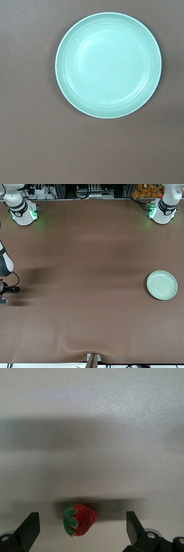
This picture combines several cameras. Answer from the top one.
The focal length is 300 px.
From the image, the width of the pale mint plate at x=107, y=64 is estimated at 0.20 m.
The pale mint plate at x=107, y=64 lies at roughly 0.57 m from the camera.
